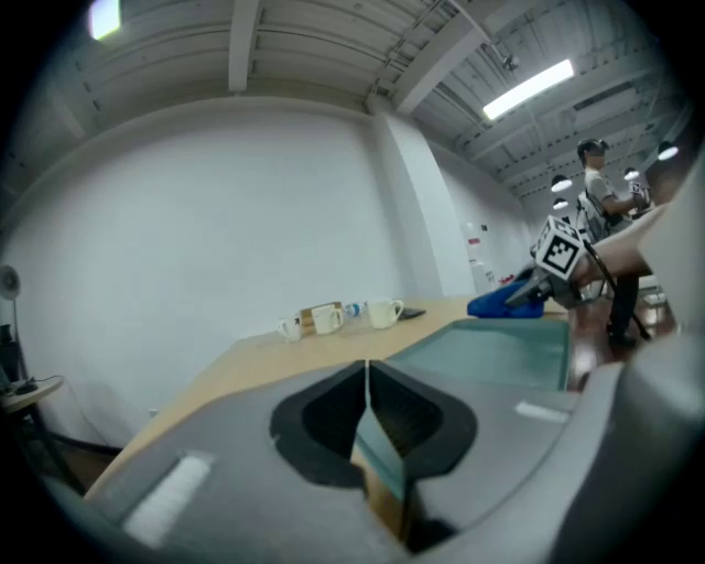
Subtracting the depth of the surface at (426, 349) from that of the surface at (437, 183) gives 1002 mm.
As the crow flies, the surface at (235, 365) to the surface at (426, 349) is 498 mm.
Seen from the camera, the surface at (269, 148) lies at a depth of 933 mm.
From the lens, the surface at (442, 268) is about 1111 mm away.
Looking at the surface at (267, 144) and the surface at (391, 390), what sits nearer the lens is the surface at (391, 390).
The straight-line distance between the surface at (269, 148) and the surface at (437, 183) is 1417 mm.
